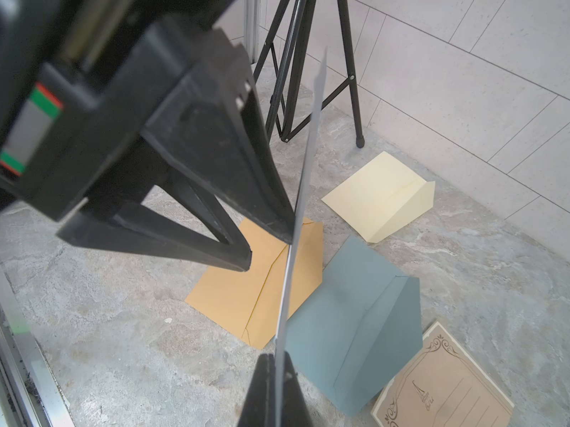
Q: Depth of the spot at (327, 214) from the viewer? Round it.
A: Its depth is about 45 centimetres.
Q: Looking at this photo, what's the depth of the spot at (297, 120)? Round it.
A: Looks like 59 centimetres.
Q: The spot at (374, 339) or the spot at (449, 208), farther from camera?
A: Probably the spot at (449, 208).
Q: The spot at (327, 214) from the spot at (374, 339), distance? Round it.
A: Best guess: 21 centimetres.
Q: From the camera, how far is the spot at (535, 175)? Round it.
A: It's about 45 centimetres away.
